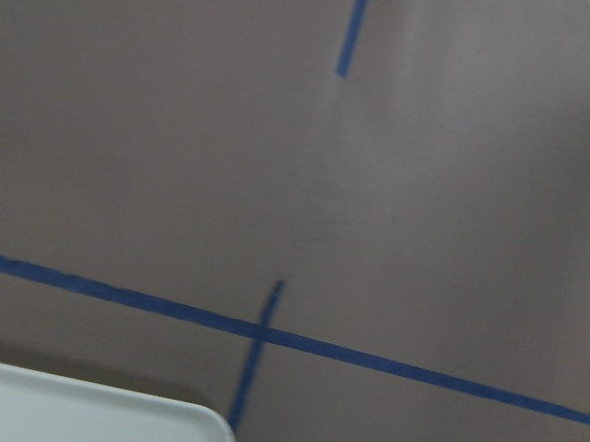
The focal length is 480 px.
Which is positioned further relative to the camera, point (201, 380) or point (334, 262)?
point (334, 262)

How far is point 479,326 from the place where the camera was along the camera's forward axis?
1.236 ft

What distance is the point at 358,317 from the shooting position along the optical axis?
345mm

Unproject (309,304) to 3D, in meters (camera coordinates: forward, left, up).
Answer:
(0.335, -0.010, -0.059)

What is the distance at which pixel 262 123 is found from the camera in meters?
0.344

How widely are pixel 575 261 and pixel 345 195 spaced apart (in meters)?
0.220

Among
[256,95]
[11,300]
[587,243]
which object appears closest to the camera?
[11,300]

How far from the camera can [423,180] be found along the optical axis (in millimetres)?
380

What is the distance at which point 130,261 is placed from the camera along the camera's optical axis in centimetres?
30.2

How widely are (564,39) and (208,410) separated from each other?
0.446 m

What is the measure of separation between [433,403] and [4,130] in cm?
34.4

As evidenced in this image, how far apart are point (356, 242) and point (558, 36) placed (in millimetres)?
289

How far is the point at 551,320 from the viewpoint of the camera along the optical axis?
0.399 meters

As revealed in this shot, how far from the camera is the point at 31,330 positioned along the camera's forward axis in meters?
0.278

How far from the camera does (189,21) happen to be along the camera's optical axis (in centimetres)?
33.8

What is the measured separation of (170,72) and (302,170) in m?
0.113

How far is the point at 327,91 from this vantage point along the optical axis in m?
0.364

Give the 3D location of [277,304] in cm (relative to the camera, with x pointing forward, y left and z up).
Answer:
(32.8, 1.2, -5.7)

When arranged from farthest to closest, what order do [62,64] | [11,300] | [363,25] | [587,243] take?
[587,243]
[363,25]
[62,64]
[11,300]

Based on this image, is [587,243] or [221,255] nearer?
[221,255]

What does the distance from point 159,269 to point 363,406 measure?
0.171 metres

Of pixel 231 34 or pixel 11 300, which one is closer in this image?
pixel 11 300

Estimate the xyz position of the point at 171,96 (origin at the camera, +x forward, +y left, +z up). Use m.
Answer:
(0.326, 0.084, 0.085)
